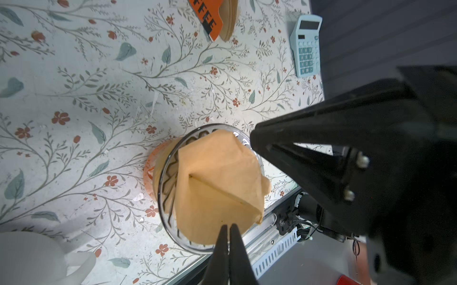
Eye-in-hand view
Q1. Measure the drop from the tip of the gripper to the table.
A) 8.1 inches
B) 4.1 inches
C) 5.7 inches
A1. A

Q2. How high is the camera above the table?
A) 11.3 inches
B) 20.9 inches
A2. A

